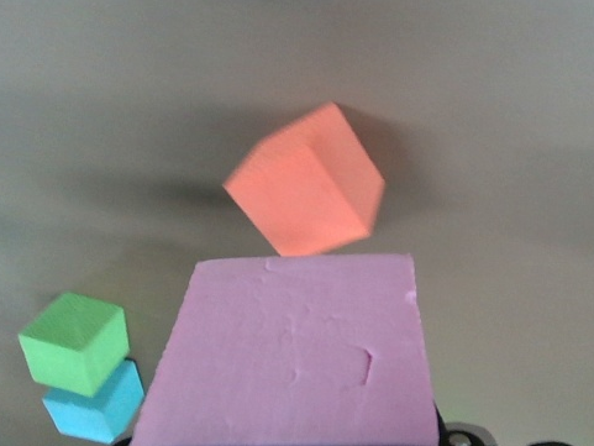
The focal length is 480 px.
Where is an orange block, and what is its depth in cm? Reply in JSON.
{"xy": [309, 187], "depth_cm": 25.2}
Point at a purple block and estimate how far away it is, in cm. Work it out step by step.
Position in the image: (289, 403)
Edge pixels: (152, 382), (430, 382)
Span in the image = 430 − 152 = 278 px
Physical span ≈ 6.2 cm
Distance from the camera = focal length × physical span / span in the image = 480 × 6.2 / 278 = 10.7 cm
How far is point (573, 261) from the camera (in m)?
0.314
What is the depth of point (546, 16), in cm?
23.7
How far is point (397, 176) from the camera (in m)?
0.307
